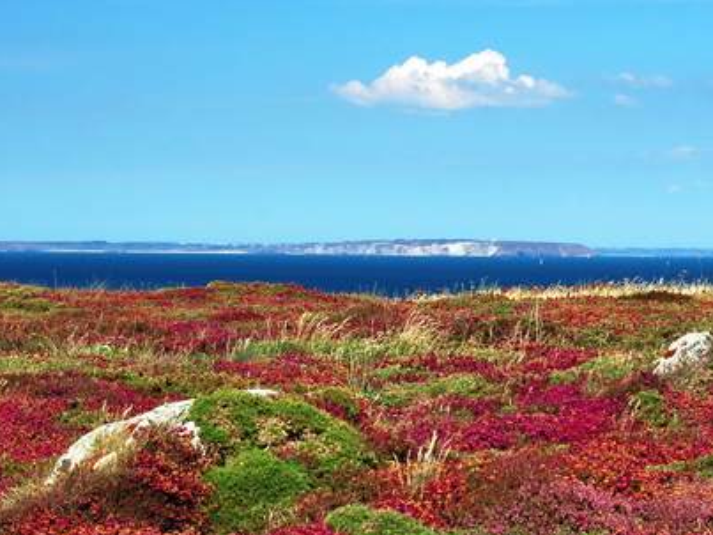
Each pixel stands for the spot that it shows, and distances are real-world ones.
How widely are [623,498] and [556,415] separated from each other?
6.23 m

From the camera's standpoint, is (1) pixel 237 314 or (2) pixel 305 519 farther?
(1) pixel 237 314

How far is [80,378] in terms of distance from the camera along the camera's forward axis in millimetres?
19079

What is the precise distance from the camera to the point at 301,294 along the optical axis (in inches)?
1700

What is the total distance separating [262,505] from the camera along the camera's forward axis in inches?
449

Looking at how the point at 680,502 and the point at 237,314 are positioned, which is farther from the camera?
the point at 237,314

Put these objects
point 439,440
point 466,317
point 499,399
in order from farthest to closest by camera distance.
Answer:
point 466,317 > point 499,399 > point 439,440

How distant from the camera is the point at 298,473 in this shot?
12.0m

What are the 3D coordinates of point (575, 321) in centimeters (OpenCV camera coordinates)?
(651, 161, 2785)

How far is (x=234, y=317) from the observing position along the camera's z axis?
31.4 m

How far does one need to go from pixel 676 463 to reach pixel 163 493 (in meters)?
7.10

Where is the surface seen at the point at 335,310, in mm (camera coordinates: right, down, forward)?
(-745, 1529, 33011)

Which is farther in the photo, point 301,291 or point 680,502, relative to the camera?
point 301,291

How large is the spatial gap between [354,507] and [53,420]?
26.3 feet

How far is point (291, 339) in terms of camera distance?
25678mm

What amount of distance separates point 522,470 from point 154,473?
4525 mm

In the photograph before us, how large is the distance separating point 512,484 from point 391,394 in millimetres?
8227

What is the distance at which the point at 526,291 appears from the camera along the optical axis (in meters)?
40.7

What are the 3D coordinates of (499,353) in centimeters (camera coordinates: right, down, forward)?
(357, 214, 2334)

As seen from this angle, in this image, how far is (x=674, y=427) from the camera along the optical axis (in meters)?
16.3

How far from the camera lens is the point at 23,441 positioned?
15113 millimetres

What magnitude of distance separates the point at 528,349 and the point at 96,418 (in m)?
11.7

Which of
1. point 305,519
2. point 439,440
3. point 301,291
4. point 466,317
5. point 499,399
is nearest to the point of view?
point 305,519
